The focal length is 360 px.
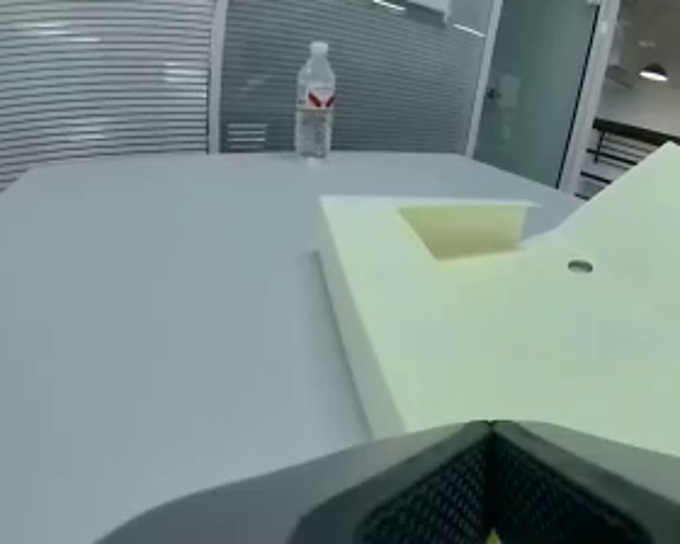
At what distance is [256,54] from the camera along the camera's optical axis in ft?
3.599

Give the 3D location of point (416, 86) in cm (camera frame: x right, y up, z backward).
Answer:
(26.3, 74.1, -134.4)

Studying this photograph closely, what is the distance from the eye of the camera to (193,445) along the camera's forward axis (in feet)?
0.592

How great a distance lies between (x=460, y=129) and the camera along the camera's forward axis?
1.511 metres

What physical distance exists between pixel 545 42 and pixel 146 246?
7.382 ft

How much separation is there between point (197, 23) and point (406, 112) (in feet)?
2.651

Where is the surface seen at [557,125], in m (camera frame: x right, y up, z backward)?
(1.300, 0.944, -1.891)

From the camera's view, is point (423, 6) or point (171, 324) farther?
point (423, 6)

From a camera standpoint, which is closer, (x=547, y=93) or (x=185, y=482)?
(x=185, y=482)

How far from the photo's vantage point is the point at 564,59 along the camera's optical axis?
1.699m

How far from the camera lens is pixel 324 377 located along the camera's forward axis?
8.70 inches

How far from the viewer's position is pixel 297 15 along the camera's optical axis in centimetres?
107.8

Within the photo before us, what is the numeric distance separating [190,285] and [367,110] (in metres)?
1.203

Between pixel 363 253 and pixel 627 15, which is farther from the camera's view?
pixel 627 15

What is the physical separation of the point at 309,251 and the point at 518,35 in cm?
198.5

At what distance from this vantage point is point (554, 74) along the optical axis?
5.776 ft

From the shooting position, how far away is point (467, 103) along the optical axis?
4.767ft

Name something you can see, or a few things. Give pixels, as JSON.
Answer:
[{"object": "water bottle", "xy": [312, 103]}]
